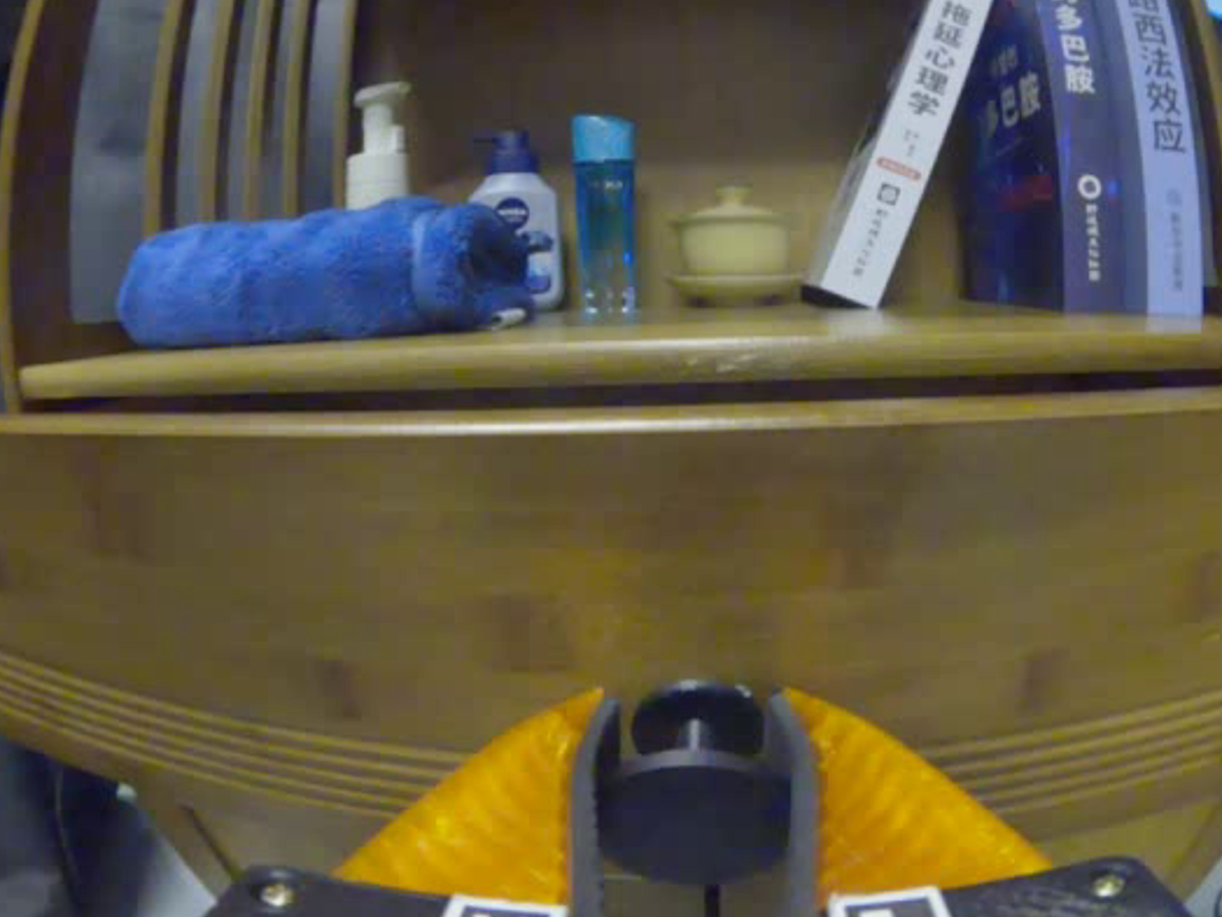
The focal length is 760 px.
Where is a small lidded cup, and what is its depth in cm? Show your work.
Location: (733, 239)
Endpoints: (675, 247), (789, 247)
Size in pixels = 789 - 675 = 114 px
Physical size ≈ 7.0 cm
Depth = focal length × physical size / size in pixels = 760 × 7.0 / 114 = 46.7 cm
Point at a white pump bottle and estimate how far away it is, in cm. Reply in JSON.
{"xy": [381, 145], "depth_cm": 46.7}
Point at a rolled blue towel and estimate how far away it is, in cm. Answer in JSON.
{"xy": [315, 271], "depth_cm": 26.9}
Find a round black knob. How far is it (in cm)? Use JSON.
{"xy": [696, 810], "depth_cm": 11.5}
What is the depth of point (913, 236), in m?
0.55
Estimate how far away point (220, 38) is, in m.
0.33
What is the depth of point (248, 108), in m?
0.38
